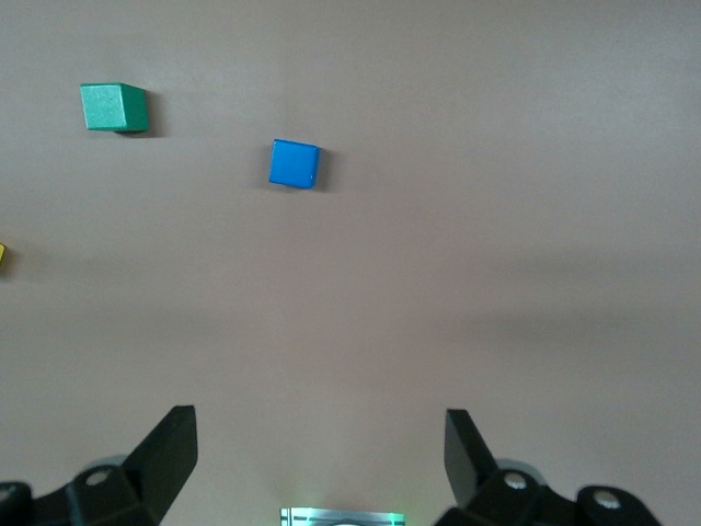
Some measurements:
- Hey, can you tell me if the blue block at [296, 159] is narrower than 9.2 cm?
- Yes
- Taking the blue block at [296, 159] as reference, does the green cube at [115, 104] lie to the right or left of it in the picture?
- Left
